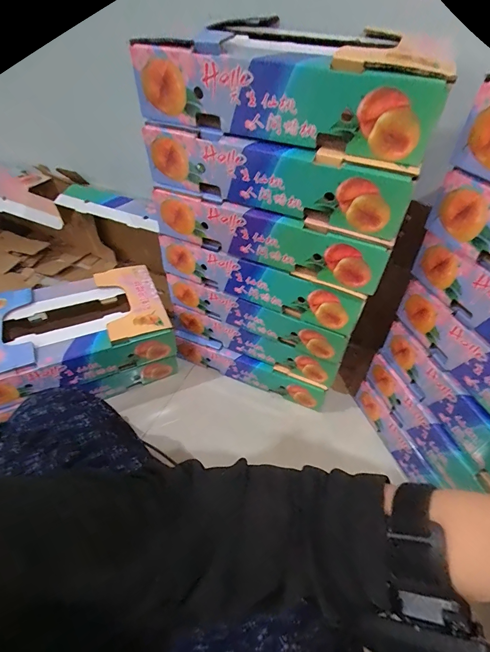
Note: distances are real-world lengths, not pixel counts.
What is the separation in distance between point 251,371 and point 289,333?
0.184 m

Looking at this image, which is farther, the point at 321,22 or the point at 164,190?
the point at 321,22

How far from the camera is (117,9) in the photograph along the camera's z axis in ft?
0.784

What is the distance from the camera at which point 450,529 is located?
0.593 feet

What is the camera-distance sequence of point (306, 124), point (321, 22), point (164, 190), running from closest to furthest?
point (306, 124) → point (164, 190) → point (321, 22)

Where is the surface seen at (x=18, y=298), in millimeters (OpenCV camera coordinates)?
(-511, -63, 766)

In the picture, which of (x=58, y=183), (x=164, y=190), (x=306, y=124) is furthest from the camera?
(x=58, y=183)

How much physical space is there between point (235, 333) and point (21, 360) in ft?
1.392

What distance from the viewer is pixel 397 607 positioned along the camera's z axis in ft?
0.635

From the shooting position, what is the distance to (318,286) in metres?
0.568

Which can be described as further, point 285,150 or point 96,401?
point 96,401

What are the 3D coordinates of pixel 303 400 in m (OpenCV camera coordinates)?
(0.137, 0.175, 0.797)

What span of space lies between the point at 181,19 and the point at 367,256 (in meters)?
0.366

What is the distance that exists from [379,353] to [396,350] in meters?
0.053

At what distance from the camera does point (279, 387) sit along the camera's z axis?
32.01 inches

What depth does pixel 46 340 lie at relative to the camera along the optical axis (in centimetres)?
69.2

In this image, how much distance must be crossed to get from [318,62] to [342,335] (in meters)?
0.400

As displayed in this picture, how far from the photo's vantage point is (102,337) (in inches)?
27.61

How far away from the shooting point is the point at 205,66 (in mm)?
416

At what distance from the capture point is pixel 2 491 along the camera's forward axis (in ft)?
0.709

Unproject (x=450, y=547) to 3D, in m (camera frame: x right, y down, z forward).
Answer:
(0.106, 0.115, 0.176)

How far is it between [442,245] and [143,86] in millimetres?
481

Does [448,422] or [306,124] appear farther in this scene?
[448,422]
